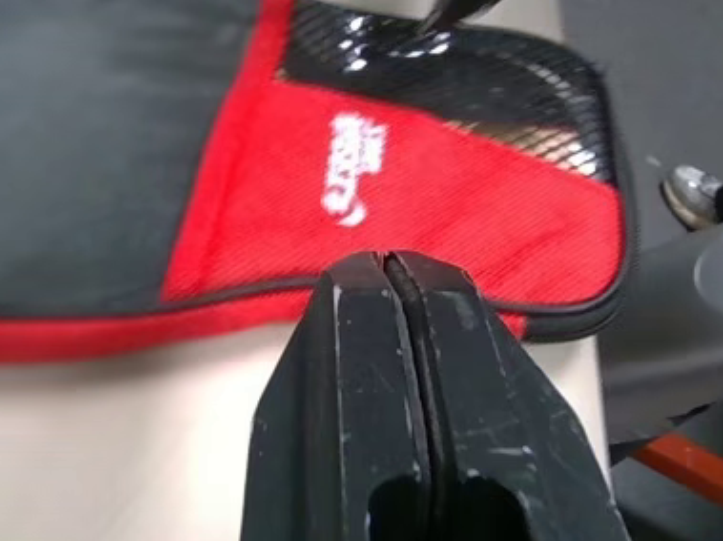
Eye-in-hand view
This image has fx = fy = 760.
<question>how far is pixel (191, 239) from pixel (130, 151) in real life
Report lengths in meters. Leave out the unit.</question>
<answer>0.036</answer>
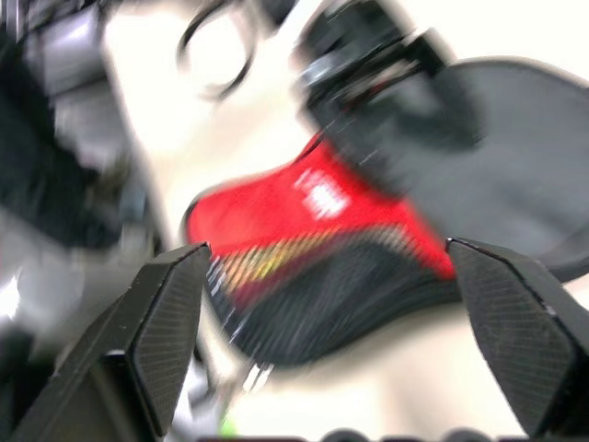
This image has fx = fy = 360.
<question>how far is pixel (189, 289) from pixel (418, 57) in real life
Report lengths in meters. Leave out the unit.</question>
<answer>0.213</answer>
